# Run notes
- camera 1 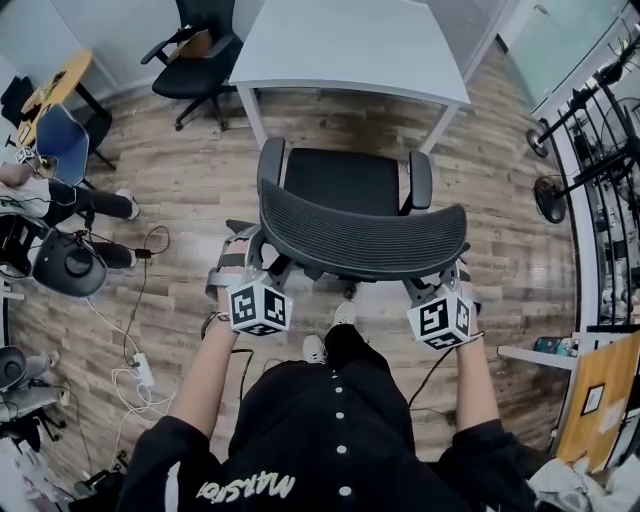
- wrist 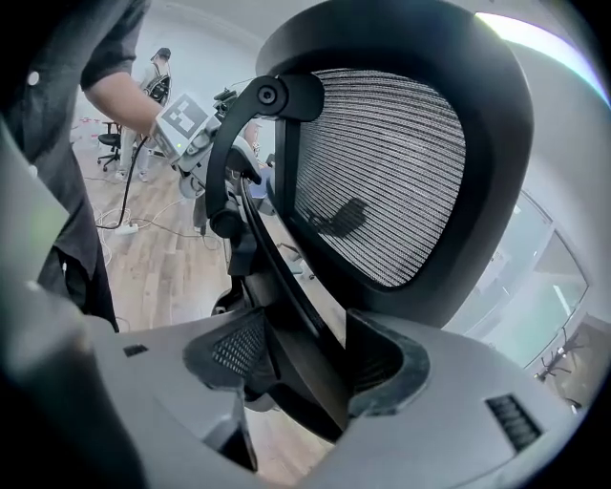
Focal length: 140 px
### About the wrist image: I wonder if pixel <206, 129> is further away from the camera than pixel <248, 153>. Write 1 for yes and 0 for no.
0

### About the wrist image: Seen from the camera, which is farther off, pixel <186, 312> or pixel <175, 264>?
pixel <175, 264>

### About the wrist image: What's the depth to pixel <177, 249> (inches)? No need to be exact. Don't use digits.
thirty-seven inches

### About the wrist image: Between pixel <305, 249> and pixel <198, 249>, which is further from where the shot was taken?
pixel <198, 249>

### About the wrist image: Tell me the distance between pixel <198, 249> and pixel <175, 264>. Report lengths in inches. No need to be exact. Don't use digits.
ten inches

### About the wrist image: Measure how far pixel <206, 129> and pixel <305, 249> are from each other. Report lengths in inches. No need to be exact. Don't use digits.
ten inches

